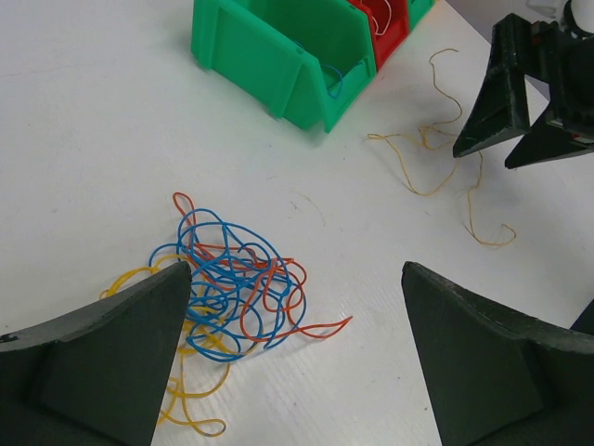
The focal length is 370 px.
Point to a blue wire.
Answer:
[332,82]

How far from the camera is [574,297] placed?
14.77 inches

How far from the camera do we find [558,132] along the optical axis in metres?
0.37

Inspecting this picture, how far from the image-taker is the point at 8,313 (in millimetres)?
219

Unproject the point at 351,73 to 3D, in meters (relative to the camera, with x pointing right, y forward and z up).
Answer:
(0.053, 0.371, 0.158)

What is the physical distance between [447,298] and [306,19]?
38.7 cm

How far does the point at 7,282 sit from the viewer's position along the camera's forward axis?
22.7cm

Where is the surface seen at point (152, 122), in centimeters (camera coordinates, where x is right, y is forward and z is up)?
(-13.0, 32.1, 9.4)

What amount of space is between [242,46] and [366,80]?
5.65 inches

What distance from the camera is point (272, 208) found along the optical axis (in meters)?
0.32

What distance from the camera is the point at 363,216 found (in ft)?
1.12

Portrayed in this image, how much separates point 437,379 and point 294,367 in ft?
0.52

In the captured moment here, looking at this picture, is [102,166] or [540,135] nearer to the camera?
[102,166]

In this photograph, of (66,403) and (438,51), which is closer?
(66,403)

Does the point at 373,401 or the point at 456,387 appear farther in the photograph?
the point at 373,401

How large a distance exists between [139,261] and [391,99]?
0.34 m

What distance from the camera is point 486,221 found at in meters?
0.39

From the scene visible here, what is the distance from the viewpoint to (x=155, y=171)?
298 mm
